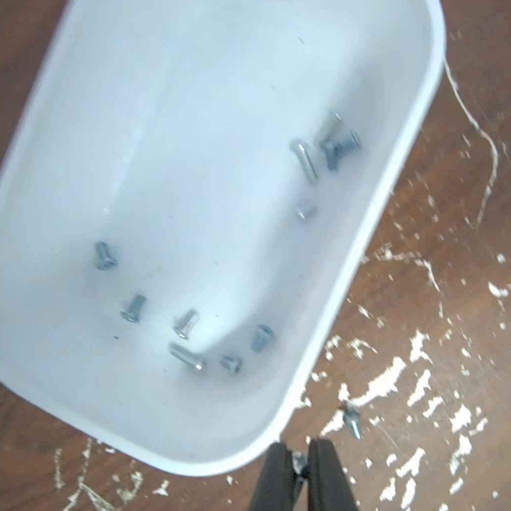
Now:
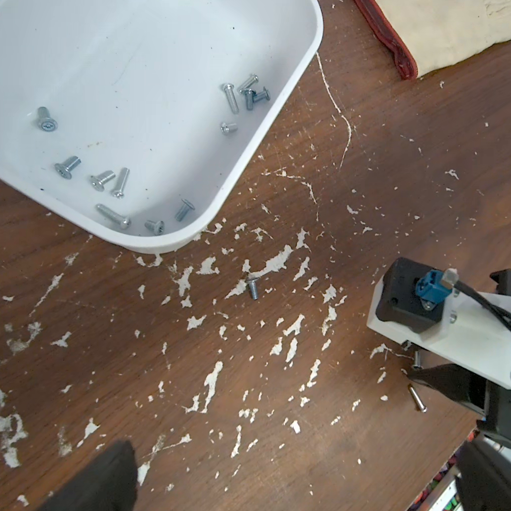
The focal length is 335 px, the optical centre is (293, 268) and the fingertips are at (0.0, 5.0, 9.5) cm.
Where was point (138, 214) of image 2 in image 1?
[212, 349]
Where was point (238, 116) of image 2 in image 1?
[318, 188]
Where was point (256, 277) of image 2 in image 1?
[357, 405]
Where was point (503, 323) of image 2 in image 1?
out of view
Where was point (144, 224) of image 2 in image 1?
[220, 362]
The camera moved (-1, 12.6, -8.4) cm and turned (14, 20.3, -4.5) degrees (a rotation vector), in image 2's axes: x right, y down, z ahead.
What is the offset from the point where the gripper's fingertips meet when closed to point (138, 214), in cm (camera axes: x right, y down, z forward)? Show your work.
Same point in image 1: (212, 349)
Lens distortion: small
Without the rotation = (212, 349) rotated by (-14, -20.3, 4.5) degrees = (37, 455)
Shift in y = 455 − 214 = 241 px
Pixels from centre = 455 − 268 = 187 px
Depth = (focal length × move down − pixels from centre × move ahead) / shift = (335 × 12.6 − 187 × (-8.4)) / 241 = (4221 − (-1570.8)) / 241 = 5791.8 / 241 = 24.0 cm
Right of the camera ≈ -11.1 cm
Down from the camera ≈ -3.6 cm
From the fingertips = (right, down, depth) − fingertips = (-11.1, -3.6, 24.0) − (0.0, 5.0, 9.5) = (-11.1, -8.6, 14.5) cm
Is that point where the fingertips would close? no
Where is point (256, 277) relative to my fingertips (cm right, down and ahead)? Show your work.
Same point in image 1: (357, 405)
Lens distortion: small
Without the rotation = (357, 405) rotated by (-14, -20.3, 4.5) degrees = (221, 515)
Shift in y = 515 − 277 = 238 px
Pixels from centre = 515 − 268 = 247 px
Depth = (focal length × move down − pixels from centre × move ahead) / shift = (335 × 12.6 − 247 × (-8.4)) / 238 = (4221 − (-2074.8)) / 238 = 6295.8 / 238 = 26.5 cm
Right of the camera = (x − centre x) × depth / focal length = (256 − 293) × 26.5 / 335 = -2.9 cm
Down from the camera = (y − centre y) × depth / focal length = (277 − 268) × 26.5 / 335 = 0.7 cm
From the fingertips = (right, down, depth) − fingertips = (-2.9, 0.7, 26.5) − (0.0, 5.0, 9.5) = (-2.9, -4.3, 17.0) cm
Is that point where the fingertips would close? no
